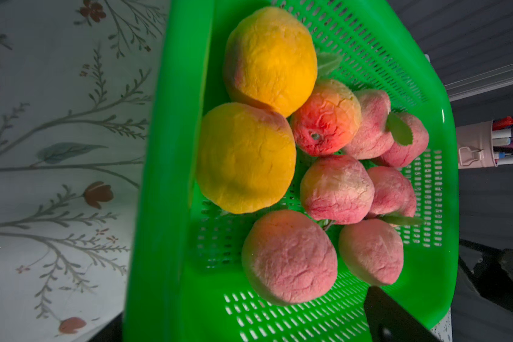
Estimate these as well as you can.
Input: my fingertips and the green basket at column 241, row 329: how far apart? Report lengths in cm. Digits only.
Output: 5.8
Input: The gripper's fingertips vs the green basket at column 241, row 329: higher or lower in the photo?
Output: higher
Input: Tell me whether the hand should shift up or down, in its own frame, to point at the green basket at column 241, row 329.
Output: down
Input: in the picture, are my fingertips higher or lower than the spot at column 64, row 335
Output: higher
